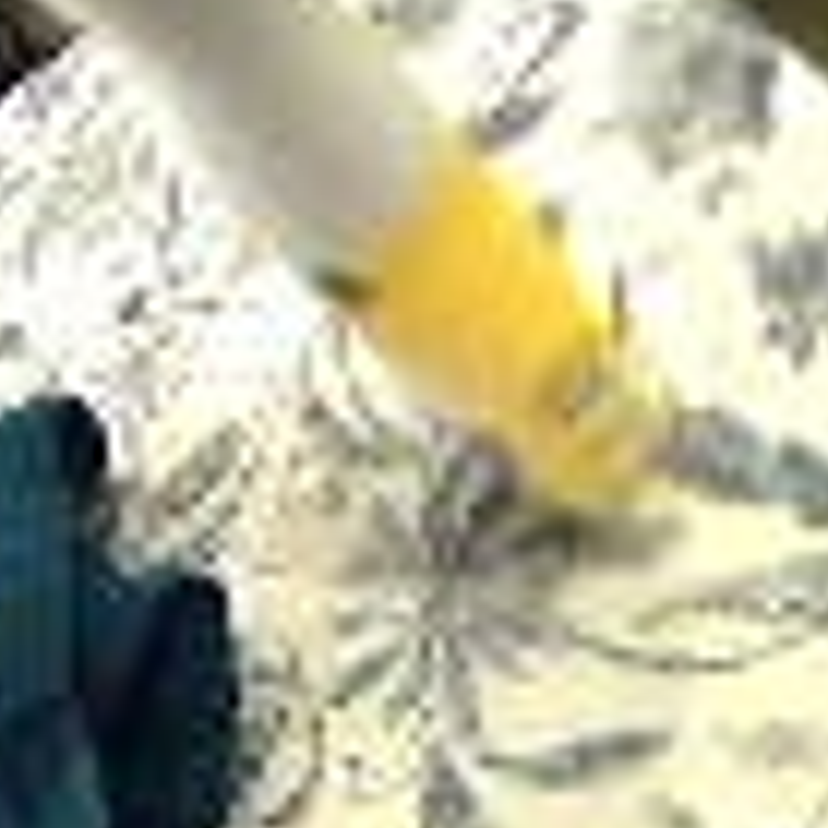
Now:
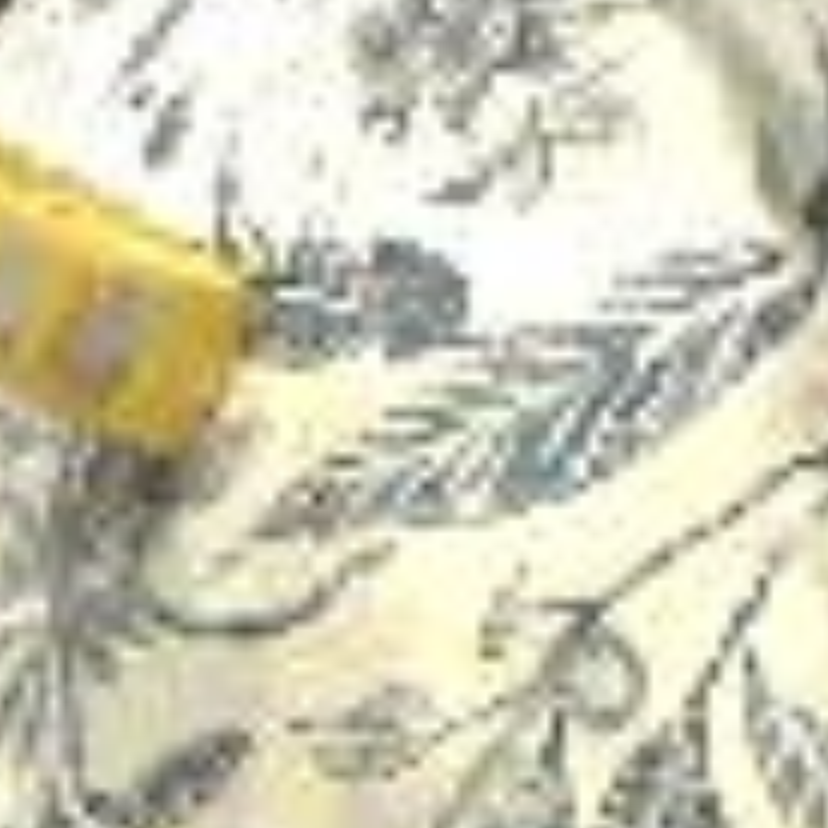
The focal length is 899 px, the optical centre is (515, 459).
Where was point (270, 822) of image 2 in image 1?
[692, 789]
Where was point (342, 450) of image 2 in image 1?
[756, 569]
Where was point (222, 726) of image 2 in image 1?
[647, 725]
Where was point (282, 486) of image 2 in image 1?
[705, 578]
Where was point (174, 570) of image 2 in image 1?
[593, 611]
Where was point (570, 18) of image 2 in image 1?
out of view
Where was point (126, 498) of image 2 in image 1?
[529, 541]
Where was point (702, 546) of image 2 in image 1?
out of view
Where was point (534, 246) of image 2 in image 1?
out of view
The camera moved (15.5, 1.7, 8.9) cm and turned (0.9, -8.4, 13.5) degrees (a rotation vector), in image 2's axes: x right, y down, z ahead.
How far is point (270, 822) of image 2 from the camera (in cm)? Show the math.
In image 1: (692, 789)
Lens distortion: too large to triangulate
Depth ≈ 15.4 cm
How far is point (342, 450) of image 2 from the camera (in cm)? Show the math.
In image 1: (756, 569)
Lens distortion: small
Corrected for the turn = (756, 569) rotated by (-0.9, 8.4, -13.5) degrees = (926, 511)
Shift in x = 926 - 342 = 584 px
Pixels from centre = 926 - 515 = 411 px
Depth = (focal length * move right - pixels from centre * move ahead) / shift = (899 * 15.5 - 411 * 8.9) / 584 = (13934.5 - 3657.9) / 584 = 10276.6 / 584 = 17.6 cm
